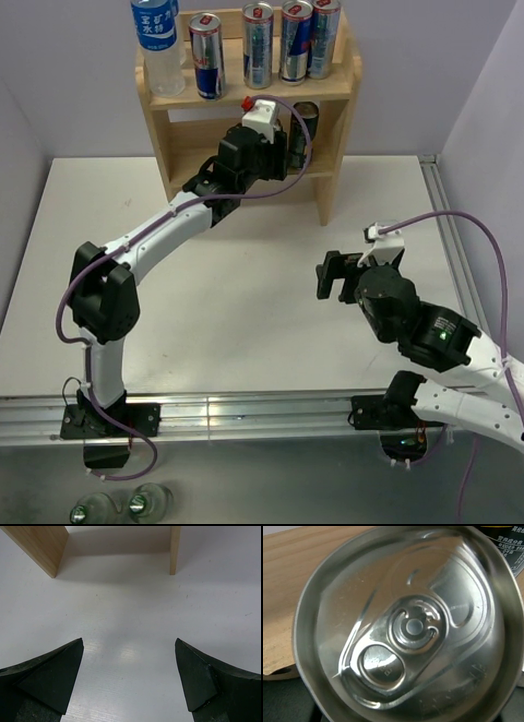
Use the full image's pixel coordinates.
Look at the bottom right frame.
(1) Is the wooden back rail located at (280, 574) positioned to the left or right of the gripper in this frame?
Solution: left
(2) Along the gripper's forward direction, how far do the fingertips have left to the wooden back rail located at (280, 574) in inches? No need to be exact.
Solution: approximately 3 in
